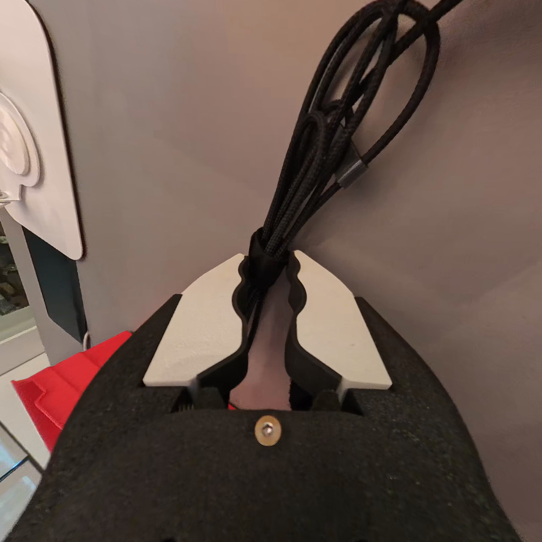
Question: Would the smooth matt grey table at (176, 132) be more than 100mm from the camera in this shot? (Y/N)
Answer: Y

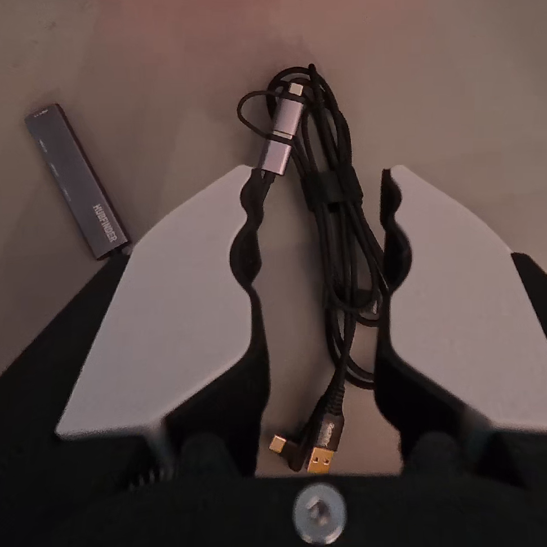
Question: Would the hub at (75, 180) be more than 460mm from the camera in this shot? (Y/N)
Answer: N

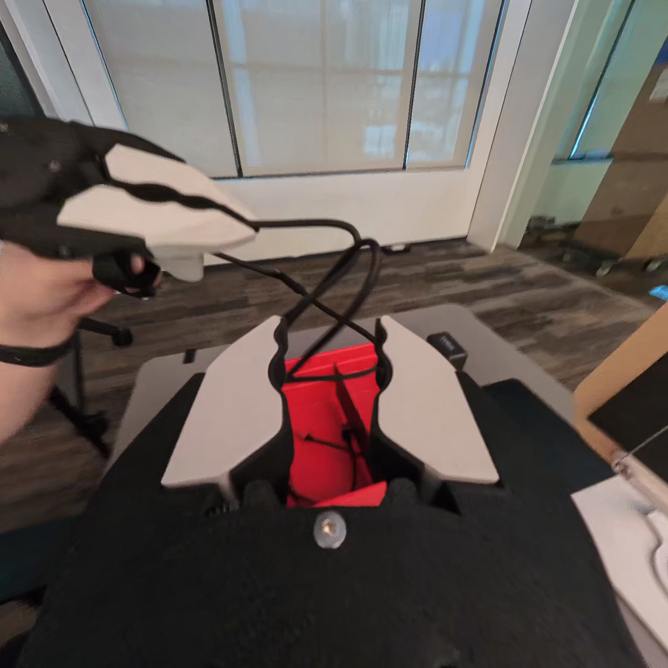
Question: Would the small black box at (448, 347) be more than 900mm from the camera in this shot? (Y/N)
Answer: N

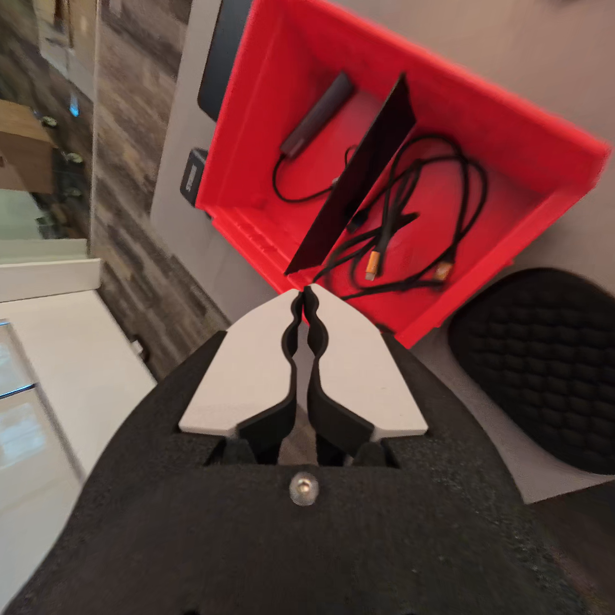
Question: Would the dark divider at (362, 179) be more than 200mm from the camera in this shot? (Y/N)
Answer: Y

